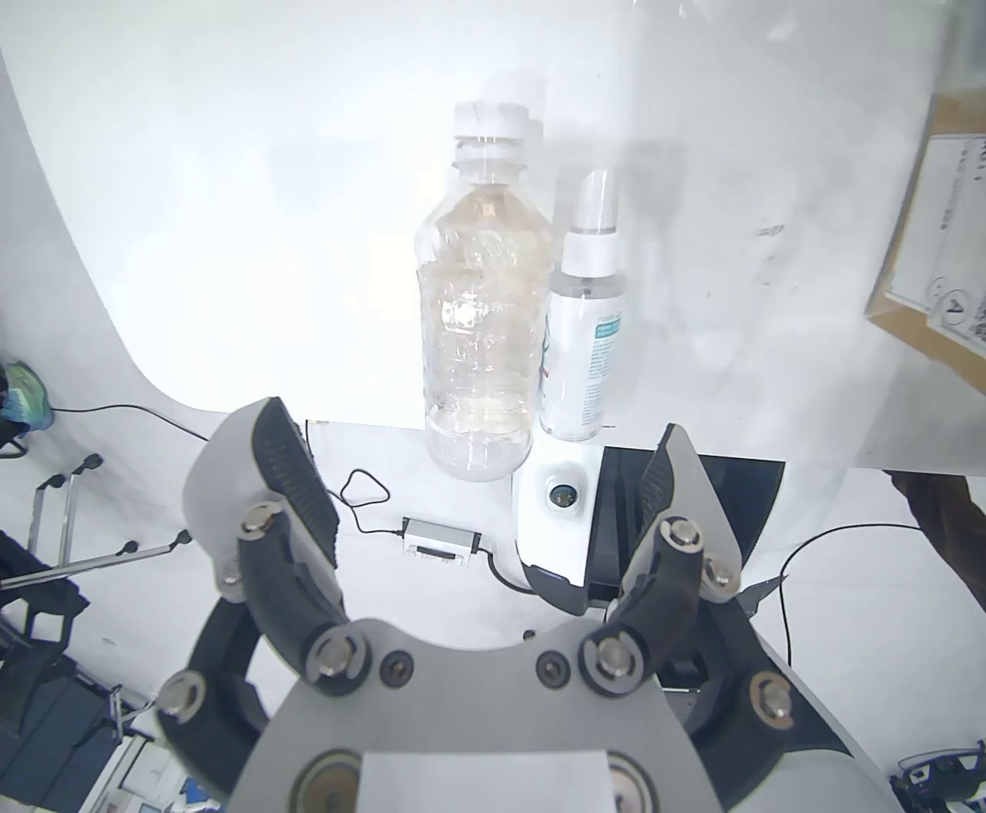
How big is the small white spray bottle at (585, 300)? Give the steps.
Actual span ≈ 14.0 cm
Edge pixels: (569, 440), (601, 168)
Apparent span = sqrt((601 - 569)^2 + (440 - 168)^2) = 274 px
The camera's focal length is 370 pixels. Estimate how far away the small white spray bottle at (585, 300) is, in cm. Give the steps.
Depth = focal length * actual span / apparent span = 370 * 14.0 / 274 = 18.9 cm
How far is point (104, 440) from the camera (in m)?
1.333
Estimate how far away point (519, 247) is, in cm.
16.5
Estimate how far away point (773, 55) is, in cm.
13.8
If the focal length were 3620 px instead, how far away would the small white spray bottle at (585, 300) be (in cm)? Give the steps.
Depth = focal length * actual span / apparent span = 3620 * 14.0 / 274 = 185.0 cm
